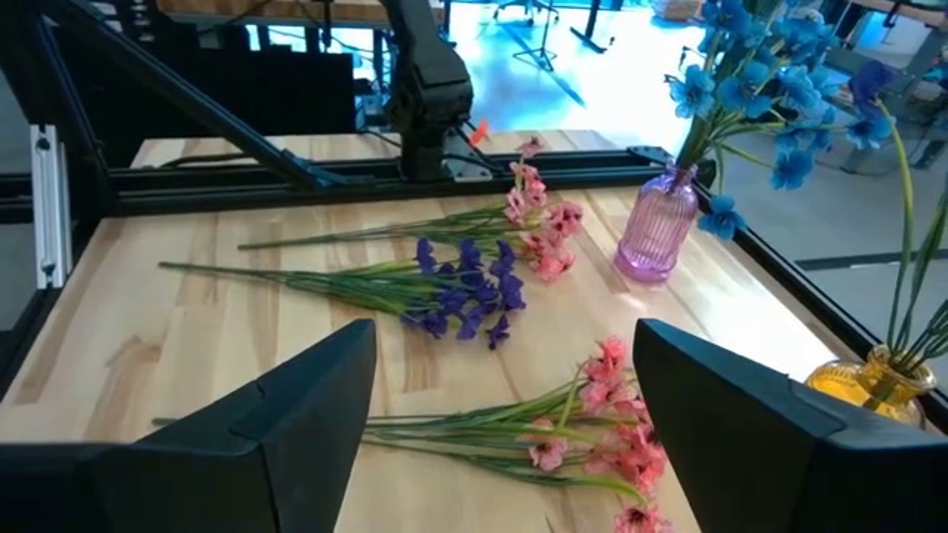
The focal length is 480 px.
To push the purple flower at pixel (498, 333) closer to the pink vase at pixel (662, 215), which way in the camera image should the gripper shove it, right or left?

right

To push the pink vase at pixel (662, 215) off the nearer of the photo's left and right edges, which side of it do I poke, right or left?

left

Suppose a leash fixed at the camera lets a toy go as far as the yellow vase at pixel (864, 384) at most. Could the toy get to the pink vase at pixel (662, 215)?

no

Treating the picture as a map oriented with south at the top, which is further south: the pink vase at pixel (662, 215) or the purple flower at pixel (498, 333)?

the pink vase

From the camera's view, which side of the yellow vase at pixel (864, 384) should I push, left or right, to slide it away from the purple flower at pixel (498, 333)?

left

